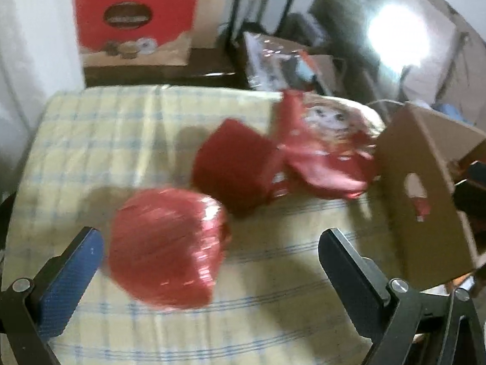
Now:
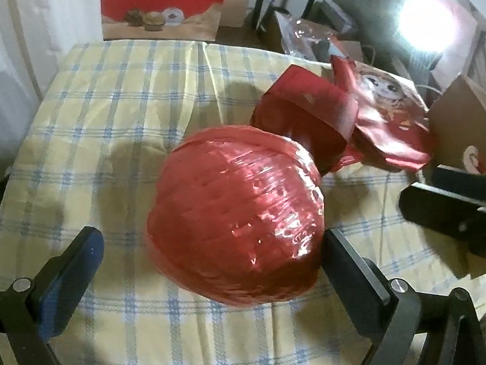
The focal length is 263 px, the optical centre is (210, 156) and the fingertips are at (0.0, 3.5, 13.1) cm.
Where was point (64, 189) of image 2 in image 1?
[54, 225]
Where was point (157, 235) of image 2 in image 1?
[112, 268]
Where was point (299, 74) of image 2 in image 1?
[231, 128]
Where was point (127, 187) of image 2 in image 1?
[99, 223]
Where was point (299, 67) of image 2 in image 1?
[233, 119]
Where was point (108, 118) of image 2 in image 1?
[84, 166]
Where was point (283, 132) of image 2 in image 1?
[210, 183]
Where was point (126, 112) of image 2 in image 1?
[98, 160]
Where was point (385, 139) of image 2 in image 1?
[320, 172]
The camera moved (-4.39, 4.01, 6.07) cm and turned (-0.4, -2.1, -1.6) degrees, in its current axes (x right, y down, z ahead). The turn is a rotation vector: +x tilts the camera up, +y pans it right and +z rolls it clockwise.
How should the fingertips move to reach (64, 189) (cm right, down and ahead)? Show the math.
Same point in image 1: (54, 225)
Lens distortion: too large to triangulate
Estimated depth: about 18.4 cm
Right of the camera: about -11.6 cm
Down from the camera: about 2.6 cm
From the fingertips = (right, down, depth) - fingertips = (-11.6, 2.6, 18.4) - (0.0, 3.5, 13.1) = (-11.6, -0.9, 5.3) cm
Between the fingers? no
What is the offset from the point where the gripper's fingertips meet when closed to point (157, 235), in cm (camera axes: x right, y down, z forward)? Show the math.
Same point in image 1: (112, 268)
Lens distortion: too large to triangulate
Estimated depth: about 11.4 cm
Right of the camera: about -2.4 cm
Down from the camera: about 3.6 cm
From the fingertips = (right, down, depth) - fingertips = (-2.4, 3.6, 11.4) - (0.0, 3.5, 13.1) = (-2.4, 0.1, -1.7) cm
Between the fingers? maybe
